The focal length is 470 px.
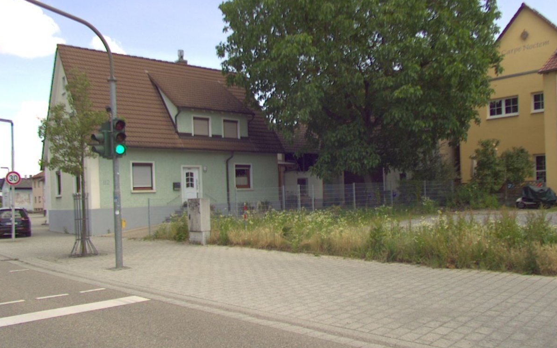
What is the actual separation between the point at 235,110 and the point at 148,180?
6.53m

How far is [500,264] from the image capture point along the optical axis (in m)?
9.00

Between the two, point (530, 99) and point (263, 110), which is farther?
point (530, 99)

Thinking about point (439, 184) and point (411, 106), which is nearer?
point (411, 106)

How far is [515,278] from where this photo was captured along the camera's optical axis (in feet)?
26.9

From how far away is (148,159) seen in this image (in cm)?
2349

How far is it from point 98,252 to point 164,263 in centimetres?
401

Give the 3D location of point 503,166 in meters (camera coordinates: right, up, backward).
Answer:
(11.75, 0.38, -24.83)

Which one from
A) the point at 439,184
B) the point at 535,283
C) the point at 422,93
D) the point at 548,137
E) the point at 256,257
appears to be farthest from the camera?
the point at 439,184

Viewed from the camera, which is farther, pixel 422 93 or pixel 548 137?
pixel 548 137

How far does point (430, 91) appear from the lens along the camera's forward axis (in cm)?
2179

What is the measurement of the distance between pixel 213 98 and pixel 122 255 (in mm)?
15529

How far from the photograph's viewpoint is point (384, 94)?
21.0 meters

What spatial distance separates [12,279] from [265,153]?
1979cm

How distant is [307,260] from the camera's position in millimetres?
11083

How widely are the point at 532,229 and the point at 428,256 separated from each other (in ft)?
6.74

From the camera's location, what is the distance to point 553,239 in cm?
920

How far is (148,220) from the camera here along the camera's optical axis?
76.4 feet

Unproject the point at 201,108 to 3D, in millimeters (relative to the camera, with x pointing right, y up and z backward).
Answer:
(-4151, 3410, -25097)

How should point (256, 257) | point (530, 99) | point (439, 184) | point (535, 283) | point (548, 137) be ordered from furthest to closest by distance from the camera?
point (530, 99) → point (439, 184) → point (548, 137) → point (256, 257) → point (535, 283)

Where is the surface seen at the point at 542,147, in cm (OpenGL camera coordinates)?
(1608, 156, -2910)

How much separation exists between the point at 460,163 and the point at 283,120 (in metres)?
16.9

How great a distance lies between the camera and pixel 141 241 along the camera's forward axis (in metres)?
17.3
